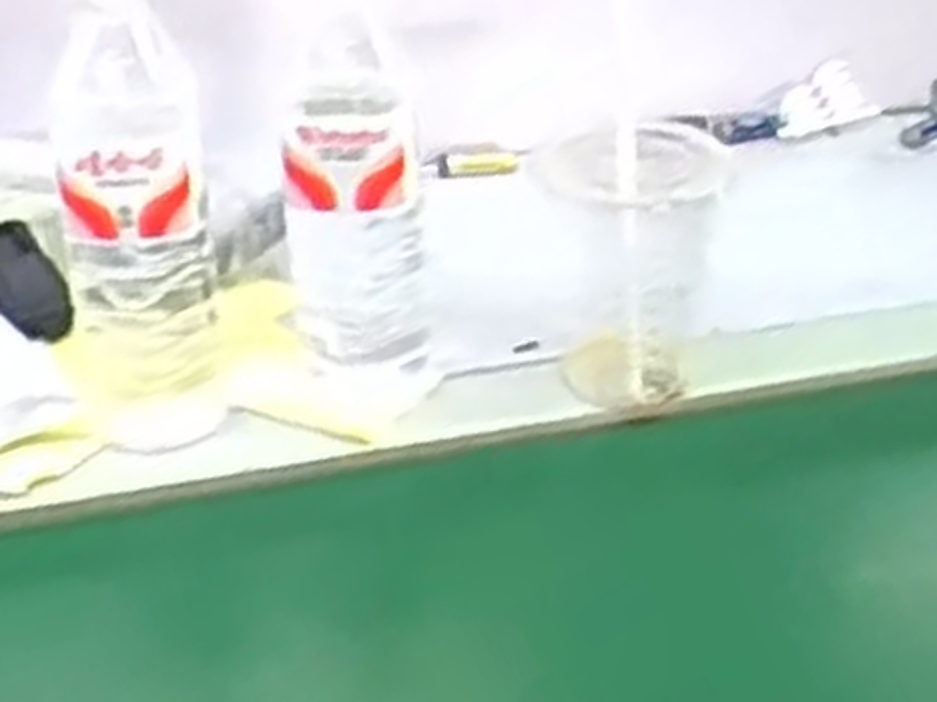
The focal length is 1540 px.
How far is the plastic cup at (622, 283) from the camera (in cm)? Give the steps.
Edge pixels: (641, 122), (639, 409)
Real span ≈ 14.4 cm
Span in the image = √((641 − 639)² + (409 − 122)²) = 287 px
Depth = focal length × real span ÷ span in the image = 1540 × 14.4 ÷ 287 = 77.3 cm
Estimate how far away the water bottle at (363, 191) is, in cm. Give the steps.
Edge pixels: (342, 15), (361, 371)
Real span ≈ 16.7 cm
Span in the image = √((361 − 342)² + (371 − 15)²) = 357 px
Depth = focal length × real span ÷ span in the image = 1540 × 16.7 ÷ 357 = 72.0 cm
